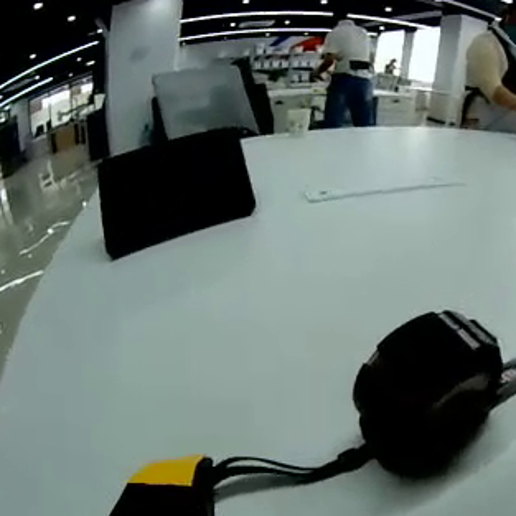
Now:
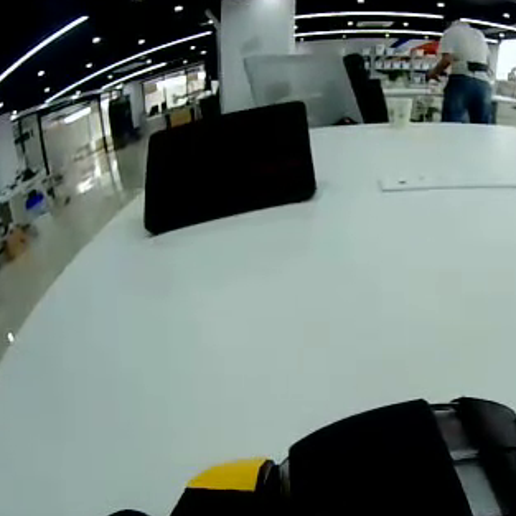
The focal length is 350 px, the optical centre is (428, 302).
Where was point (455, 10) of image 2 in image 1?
[338, 7]
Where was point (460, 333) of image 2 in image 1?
[412, 304]
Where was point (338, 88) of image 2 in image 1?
[234, 98]
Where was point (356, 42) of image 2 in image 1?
[238, 43]
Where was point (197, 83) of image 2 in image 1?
[80, 97]
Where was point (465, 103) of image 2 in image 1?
[347, 100]
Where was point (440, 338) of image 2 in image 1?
[400, 309]
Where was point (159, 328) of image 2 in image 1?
[170, 340]
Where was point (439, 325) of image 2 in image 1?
[396, 300]
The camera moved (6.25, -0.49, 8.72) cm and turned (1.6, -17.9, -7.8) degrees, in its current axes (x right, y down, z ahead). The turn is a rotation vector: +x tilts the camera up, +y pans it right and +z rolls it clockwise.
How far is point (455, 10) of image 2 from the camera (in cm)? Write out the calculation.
Match in image 1: (338, 7)
Lens distortion: too large to triangulate
Depth by eye ≈ 446.3 cm
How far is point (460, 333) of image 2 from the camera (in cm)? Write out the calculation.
Match in image 1: (412, 304)
Lens distortion: small
With the camera's turn undone = (412, 304) rotated by (-1.6, 17.9, 7.8) degrees = (522, 319)
Disparity in x = 522 - 460 = 62 px
Pixels from centre = 522 - 428 = 94 px
Depth = (focal length * move right - pixels from centre * move ahead) / disparity = (350 * 6.25 - 94 * 8.72) / 62 = (2187.5 - 819.68) / 62 = 1367.82 / 62 = 22.1 cm
